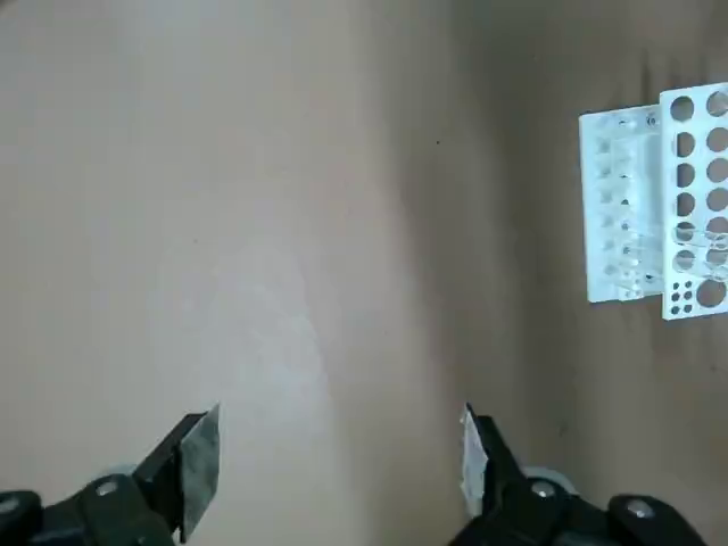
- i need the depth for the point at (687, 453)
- approximately 577 millimeters
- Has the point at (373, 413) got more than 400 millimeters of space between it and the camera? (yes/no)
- yes
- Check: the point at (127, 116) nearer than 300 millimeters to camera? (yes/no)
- no
